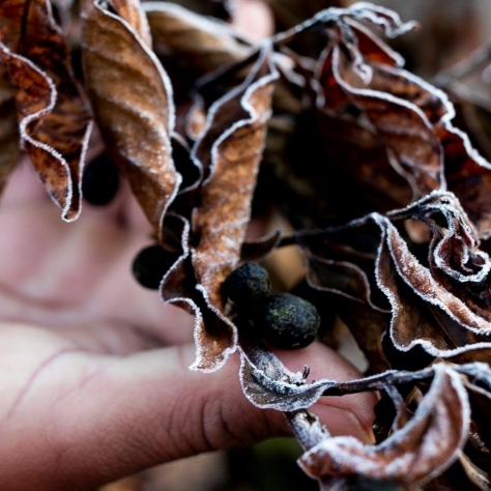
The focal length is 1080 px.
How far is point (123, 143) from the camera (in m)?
0.26
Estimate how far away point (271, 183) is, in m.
0.31
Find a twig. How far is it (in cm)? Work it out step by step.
Pixel: (379, 381)
Opposite edges: (322, 394), (435, 371)
Apparent span = √((435 − 322)² + (394 − 371)²) = 115 px
Real span ≈ 2.4 cm
Distance from the camera = focal length × real span / apparent span = 1080 × 2.4 / 115 = 22.5 cm
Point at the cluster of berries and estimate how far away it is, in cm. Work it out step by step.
Pixel: (247, 299)
Opposite edges: (137, 256), (317, 328)
Apparent span = √((317 − 137)² + (328 − 256)²) = 194 px
Real span ≈ 4.4 cm
Distance from the camera = focal length × real span / apparent span = 1080 × 4.4 / 194 = 24.5 cm
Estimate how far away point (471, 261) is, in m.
0.24
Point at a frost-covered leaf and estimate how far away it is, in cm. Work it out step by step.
Pixel: (221, 210)
Opposite edges: (193, 366), (267, 46)
Apparent span = √((267 − 193)² + (366 − 46)²) = 328 px
Real span ≈ 7.8 cm
Distance from the camera = focal length × real span / apparent span = 1080 × 7.8 / 328 = 25.7 cm
